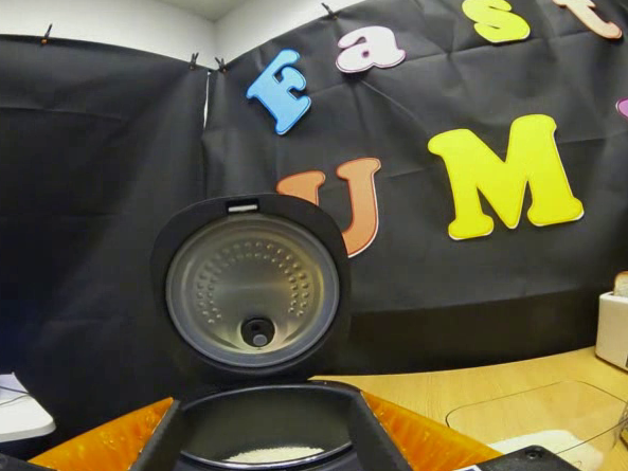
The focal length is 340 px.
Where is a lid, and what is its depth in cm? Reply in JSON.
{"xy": [251, 253], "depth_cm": 34.7}
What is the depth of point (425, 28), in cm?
64.6
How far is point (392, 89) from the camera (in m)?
0.734
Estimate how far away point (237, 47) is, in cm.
126.0
